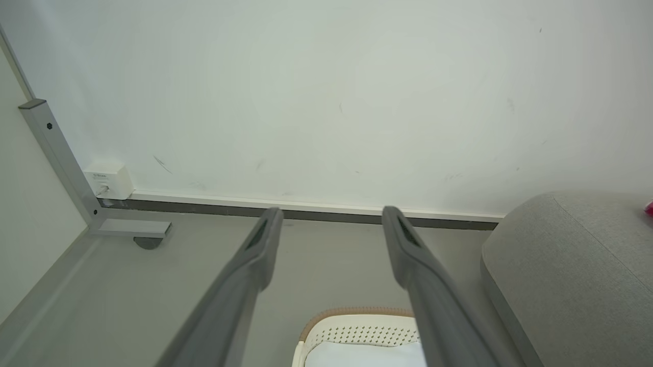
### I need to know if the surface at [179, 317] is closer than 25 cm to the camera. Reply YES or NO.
NO.

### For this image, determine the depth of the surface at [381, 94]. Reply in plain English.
Maybe 59.4 cm.

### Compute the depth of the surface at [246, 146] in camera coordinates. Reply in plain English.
About 66.7 cm.

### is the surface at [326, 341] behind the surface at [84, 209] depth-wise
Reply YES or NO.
NO.

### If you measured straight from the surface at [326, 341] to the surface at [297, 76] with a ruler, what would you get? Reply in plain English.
Roughly 56.6 cm in a straight line.

